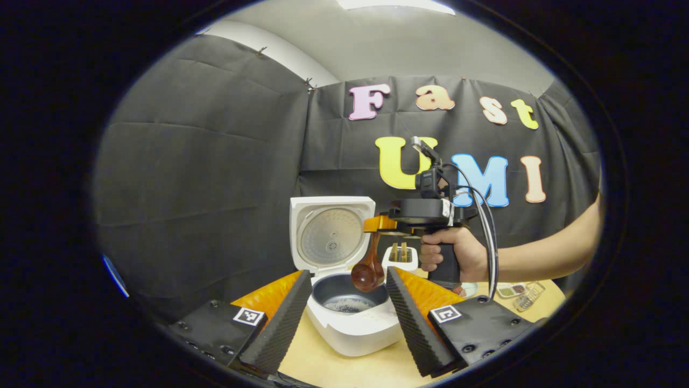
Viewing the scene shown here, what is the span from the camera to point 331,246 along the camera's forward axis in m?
0.495

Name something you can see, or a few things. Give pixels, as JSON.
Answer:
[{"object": "rice cooker", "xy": [352, 328]}, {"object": "wooden spoon", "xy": [369, 269]}, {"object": "counter", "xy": [344, 369]}]

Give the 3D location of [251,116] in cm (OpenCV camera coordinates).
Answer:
(-51.1, -48.6, 73.0)

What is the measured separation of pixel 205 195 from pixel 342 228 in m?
0.609

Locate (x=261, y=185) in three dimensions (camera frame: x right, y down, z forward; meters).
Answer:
(-0.455, -0.061, 0.843)

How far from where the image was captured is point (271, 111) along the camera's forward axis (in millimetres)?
849

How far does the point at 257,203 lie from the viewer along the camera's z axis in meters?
0.818

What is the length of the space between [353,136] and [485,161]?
84.0cm

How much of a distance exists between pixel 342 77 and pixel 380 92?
198.8 cm

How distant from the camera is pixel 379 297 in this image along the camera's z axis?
476 millimetres

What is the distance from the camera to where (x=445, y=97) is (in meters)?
0.789

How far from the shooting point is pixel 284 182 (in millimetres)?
992

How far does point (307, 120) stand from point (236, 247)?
41.56 inches

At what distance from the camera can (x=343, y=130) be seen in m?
1.059

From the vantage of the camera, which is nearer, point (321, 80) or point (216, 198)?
point (216, 198)

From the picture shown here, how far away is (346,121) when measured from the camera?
1.054 metres

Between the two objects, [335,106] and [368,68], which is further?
[368,68]

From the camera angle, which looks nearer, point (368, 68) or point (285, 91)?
point (285, 91)
